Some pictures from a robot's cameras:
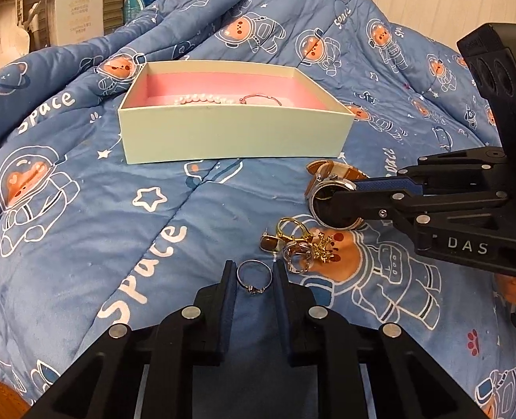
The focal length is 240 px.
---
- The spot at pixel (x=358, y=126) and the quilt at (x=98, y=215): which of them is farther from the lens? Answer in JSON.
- {"answer": "spot at pixel (x=358, y=126)"}
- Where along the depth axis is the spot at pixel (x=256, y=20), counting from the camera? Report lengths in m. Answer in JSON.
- {"answer_m": 0.308}
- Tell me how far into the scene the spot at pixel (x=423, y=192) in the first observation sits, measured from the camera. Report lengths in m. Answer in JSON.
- {"answer_m": 0.139}
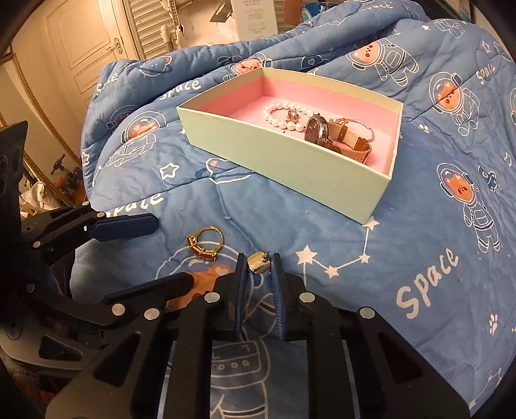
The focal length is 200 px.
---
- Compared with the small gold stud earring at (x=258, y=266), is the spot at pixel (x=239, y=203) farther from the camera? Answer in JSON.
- {"answer": true}
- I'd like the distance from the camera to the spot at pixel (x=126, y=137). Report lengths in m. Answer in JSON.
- {"answer_m": 0.235}
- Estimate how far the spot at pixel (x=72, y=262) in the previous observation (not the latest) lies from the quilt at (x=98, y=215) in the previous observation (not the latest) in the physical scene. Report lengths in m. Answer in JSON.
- {"answer_m": 0.037}
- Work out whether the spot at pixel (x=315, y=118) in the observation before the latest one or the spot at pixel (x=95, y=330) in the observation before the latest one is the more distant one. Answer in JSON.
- {"answer": "spot at pixel (x=315, y=118) in the observation before the latest one"}
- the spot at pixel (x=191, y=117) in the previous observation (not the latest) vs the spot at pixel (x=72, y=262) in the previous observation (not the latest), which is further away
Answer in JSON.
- {"answer": "spot at pixel (x=191, y=117) in the previous observation (not the latest)"}
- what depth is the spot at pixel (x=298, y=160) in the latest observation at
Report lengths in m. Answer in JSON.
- {"answer_m": 0.129}
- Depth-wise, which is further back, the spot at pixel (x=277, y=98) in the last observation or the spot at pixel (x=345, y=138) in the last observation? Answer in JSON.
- {"answer": "spot at pixel (x=277, y=98) in the last observation"}
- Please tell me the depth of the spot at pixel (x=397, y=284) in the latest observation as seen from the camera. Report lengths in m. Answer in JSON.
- {"answer_m": 0.098}
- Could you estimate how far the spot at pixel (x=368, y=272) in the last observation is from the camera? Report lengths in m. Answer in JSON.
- {"answer_m": 0.108}
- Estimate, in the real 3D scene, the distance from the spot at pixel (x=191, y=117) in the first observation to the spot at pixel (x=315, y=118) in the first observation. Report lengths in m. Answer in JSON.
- {"answer_m": 0.102}
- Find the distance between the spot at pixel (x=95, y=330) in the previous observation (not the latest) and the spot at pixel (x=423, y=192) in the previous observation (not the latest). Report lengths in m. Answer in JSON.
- {"answer_m": 0.211}
